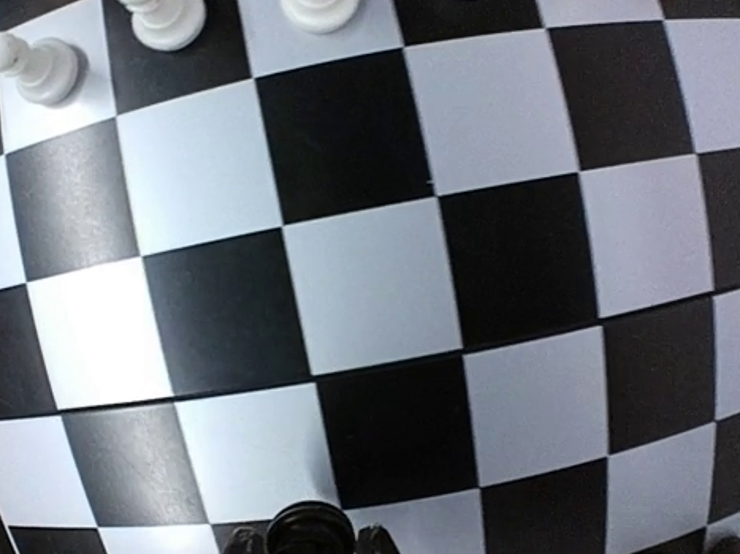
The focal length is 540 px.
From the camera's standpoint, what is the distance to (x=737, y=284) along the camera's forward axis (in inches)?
4.40

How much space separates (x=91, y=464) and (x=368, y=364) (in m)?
0.07

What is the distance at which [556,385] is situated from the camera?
113 mm

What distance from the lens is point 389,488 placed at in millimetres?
115

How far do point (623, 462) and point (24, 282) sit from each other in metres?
0.15

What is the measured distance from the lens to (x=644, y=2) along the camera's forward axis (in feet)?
0.34

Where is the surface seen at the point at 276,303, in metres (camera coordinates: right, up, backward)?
(-0.019, -0.005, -0.110)

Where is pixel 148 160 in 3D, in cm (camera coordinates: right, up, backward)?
(-4.6, 2.5, -10.6)

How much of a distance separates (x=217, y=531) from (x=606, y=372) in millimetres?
96

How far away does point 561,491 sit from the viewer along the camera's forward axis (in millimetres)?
116

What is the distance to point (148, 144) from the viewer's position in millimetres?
106

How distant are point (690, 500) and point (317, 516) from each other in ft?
0.32

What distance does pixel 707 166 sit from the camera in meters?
0.11

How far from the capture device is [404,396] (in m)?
0.11

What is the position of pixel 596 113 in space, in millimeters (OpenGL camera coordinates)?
(49, 35, -107)

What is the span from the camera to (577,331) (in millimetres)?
112

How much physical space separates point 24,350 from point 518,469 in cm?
11.9

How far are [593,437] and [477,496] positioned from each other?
3.0cm
